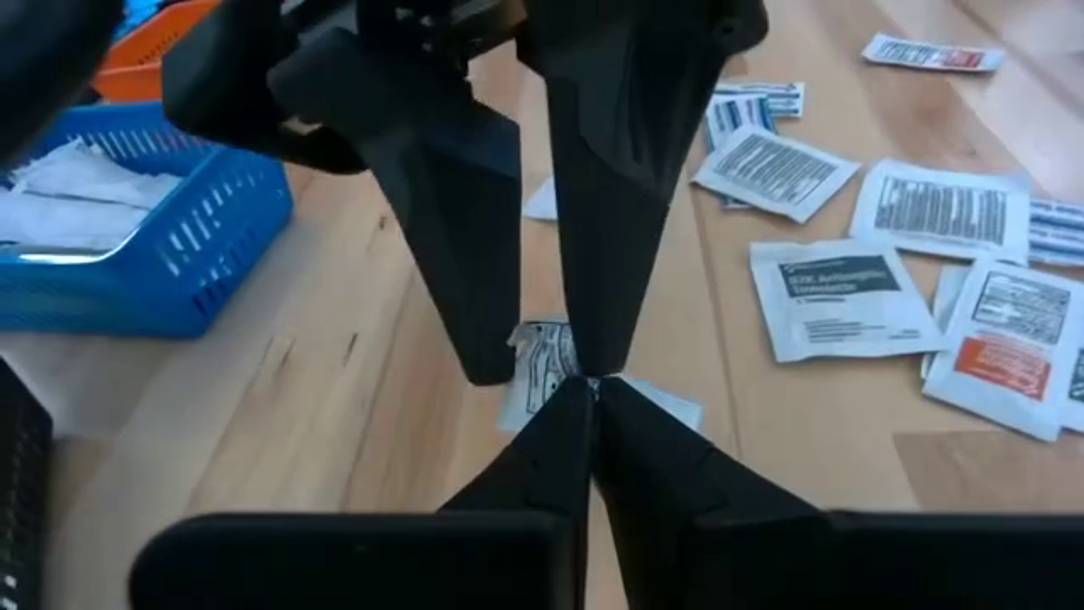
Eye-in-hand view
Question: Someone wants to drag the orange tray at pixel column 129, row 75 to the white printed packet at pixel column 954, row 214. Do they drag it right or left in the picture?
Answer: right

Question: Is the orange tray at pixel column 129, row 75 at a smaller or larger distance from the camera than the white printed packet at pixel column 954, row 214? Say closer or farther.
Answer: farther

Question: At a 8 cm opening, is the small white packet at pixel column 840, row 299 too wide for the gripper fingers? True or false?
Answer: false

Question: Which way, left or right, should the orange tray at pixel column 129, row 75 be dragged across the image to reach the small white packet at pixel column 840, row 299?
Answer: right

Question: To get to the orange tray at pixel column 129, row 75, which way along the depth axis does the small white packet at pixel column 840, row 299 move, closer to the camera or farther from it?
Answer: farther

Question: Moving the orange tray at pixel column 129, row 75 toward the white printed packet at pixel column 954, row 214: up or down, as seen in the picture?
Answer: down

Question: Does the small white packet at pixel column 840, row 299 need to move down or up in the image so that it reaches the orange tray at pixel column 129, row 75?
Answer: up

